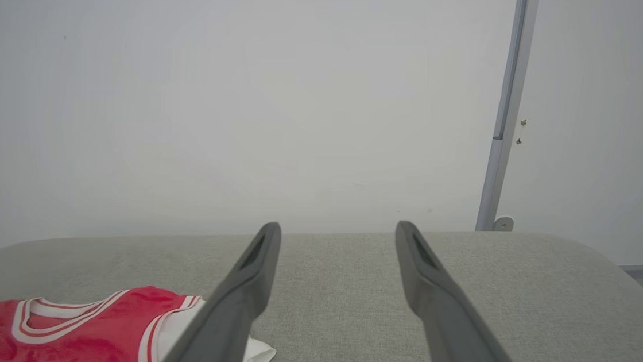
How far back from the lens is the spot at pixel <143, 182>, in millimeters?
624 millimeters.
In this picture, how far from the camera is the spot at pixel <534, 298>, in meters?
0.317 meters.
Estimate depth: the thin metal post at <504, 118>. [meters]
0.577 meters.
